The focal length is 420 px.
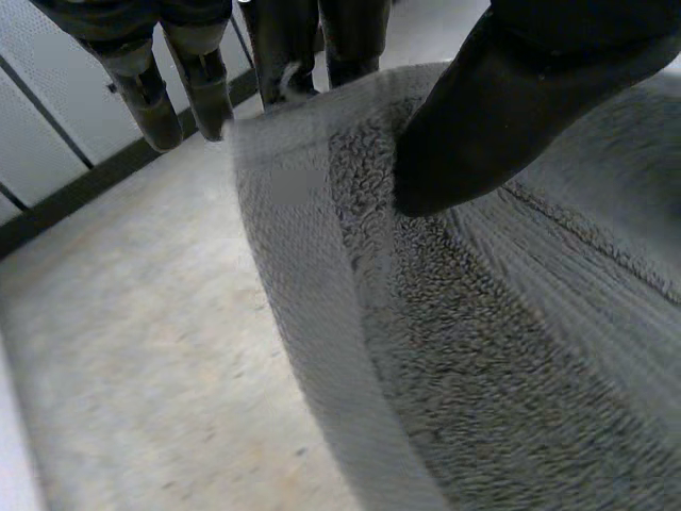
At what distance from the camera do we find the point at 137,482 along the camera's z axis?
59.4 cm

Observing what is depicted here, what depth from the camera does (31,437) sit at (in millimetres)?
754

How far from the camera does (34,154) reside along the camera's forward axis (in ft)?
5.289

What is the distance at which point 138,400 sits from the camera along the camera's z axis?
2.362 ft

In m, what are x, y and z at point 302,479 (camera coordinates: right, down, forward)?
(-0.047, 0.269, 0.507)

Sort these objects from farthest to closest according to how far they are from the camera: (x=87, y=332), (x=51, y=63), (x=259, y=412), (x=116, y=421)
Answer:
(x=51, y=63) > (x=87, y=332) > (x=116, y=421) > (x=259, y=412)

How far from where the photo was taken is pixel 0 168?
1.559 m

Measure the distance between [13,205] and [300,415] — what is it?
1.651 m

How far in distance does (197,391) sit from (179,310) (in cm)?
25.0

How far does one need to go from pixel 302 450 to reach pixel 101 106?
172.5 cm

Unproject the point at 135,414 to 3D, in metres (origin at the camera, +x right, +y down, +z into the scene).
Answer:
(-0.347, 0.262, 0.698)

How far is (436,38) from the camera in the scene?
128.1cm

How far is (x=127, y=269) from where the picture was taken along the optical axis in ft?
3.650

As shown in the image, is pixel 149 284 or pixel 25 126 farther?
pixel 25 126

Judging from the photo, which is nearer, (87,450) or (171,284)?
(87,450)

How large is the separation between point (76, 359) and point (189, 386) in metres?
0.367

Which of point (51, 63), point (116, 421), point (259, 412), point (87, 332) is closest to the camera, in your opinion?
point (259, 412)

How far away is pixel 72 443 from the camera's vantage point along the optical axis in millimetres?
705

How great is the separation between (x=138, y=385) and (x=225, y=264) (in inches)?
12.09

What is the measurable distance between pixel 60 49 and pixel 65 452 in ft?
4.941

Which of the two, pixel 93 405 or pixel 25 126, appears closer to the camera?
pixel 93 405

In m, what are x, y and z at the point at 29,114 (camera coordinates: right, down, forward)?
(-1.174, -0.544, 1.556)

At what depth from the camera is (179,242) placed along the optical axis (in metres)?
1.108
